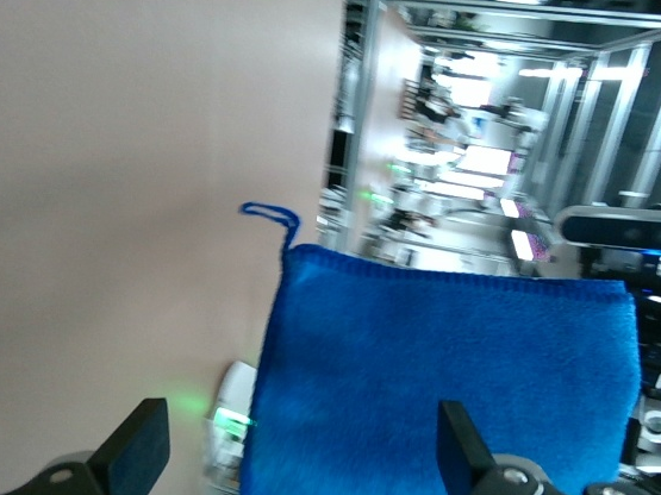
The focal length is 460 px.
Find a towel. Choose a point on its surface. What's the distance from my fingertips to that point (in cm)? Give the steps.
Where the fingertips would meet: pixel (303, 428), depth ≈ 16.4 cm
Towel: pixel (372, 343), depth ≈ 18.7 cm
Ahead = object depth - fingertip depth = 18.7 - 16.4 = 2.3 cm
Right of the fingertips ≈ 2.6 cm
Down from the fingertips ≈ -2.6 cm
Straight-line distance = √(ahead² + right² + down²) = √(2.3² + 2.6² + (-2.6)²) = 4.3 cm
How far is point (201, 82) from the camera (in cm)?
64.4
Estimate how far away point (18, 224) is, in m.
0.400
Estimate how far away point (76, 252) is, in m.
0.474
